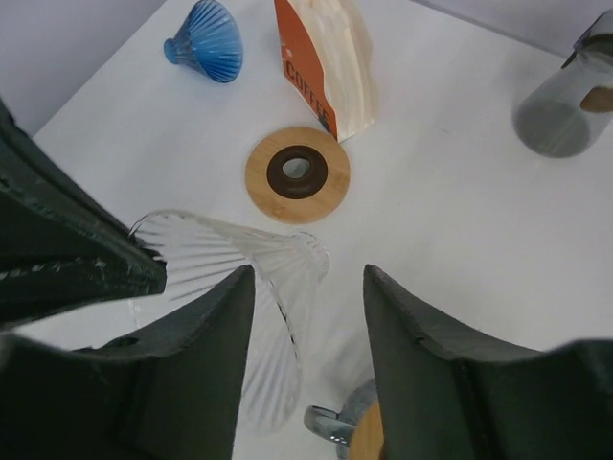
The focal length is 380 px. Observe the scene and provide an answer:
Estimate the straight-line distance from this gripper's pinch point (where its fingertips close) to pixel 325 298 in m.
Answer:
0.24

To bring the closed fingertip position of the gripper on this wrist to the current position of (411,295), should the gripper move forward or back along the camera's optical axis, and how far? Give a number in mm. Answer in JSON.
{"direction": "back", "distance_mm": 41}

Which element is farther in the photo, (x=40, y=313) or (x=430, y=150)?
(x=430, y=150)

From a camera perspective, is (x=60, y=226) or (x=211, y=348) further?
(x=60, y=226)

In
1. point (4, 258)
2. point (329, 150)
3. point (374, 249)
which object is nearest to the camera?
point (4, 258)

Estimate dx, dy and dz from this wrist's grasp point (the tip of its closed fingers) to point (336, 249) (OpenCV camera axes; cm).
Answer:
(2.8, 0.1, 24.8)

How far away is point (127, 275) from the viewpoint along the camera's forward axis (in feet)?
0.50

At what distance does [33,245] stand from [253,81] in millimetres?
409

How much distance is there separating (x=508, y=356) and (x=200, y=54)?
0.49 m

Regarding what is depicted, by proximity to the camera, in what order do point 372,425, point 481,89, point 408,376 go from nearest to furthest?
point 408,376
point 372,425
point 481,89

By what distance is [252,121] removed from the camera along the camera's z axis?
46.1 centimetres

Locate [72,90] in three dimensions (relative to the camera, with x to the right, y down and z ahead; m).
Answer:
(-0.326, -0.194, 0.506)

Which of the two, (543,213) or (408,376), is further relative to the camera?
(543,213)

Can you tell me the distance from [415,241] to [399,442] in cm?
32.3

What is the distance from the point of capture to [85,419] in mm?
44

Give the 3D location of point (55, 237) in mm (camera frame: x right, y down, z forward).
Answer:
(-89, 2, 128)

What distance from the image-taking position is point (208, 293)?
0.365 feet

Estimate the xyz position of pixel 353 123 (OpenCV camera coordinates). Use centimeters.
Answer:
(5.0, -12.6, 43.2)

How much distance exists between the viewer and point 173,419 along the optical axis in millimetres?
64

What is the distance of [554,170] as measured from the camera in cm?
41.8

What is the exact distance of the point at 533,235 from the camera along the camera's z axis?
1.286 ft

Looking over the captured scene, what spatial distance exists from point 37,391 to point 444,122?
1.559 ft

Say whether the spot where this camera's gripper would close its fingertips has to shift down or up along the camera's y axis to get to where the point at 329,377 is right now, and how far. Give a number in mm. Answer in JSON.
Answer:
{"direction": "down", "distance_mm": 120}

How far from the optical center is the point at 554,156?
42.2cm

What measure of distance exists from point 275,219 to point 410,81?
0.25 m

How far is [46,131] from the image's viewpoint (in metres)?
0.47

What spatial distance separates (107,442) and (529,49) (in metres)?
0.59
